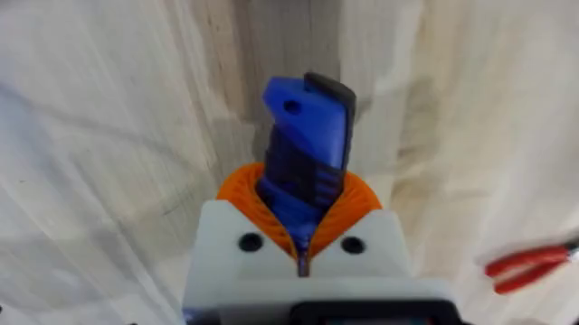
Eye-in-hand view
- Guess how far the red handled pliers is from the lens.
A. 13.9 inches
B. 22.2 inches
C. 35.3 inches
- A.
